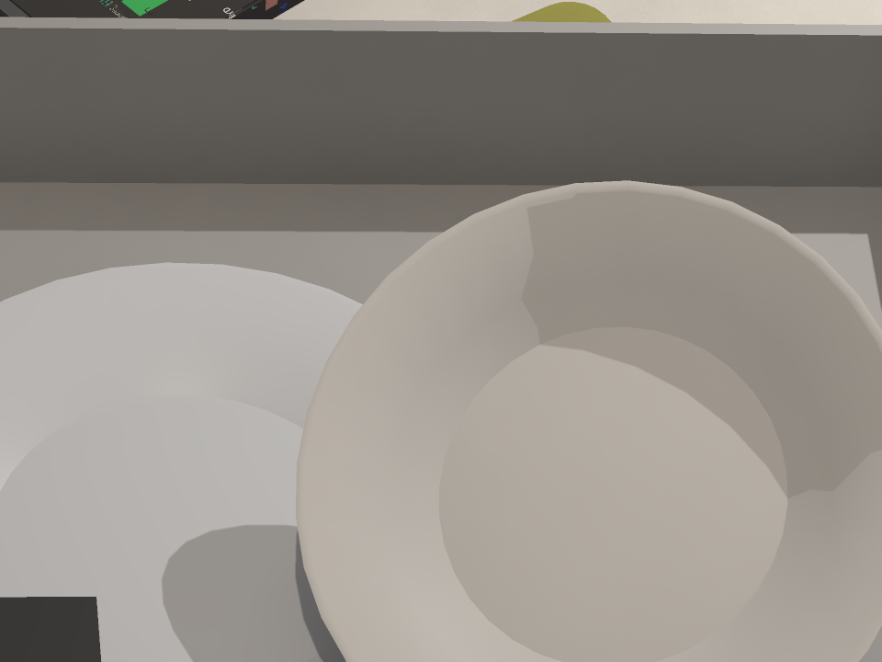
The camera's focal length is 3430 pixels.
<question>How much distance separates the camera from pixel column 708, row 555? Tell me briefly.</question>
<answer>Looks like 102.5 cm.</answer>
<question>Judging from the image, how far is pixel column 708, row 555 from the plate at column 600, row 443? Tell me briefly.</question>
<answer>The distance is about 4.8 cm.</answer>
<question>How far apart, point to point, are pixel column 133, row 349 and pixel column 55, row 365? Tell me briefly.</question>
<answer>My estimate is 2.6 cm.</answer>
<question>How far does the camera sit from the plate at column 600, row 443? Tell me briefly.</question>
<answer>104.0 cm or so.</answer>
